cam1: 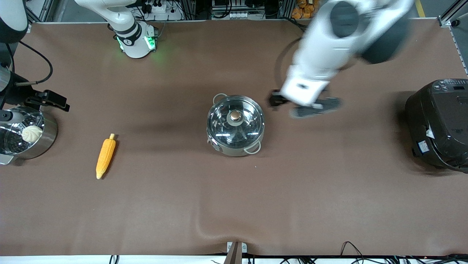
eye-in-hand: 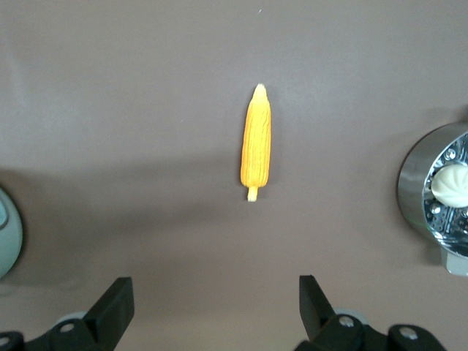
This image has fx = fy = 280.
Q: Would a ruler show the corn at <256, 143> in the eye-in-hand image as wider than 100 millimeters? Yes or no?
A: no
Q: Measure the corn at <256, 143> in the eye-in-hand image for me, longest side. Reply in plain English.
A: Probably 212 millimeters.
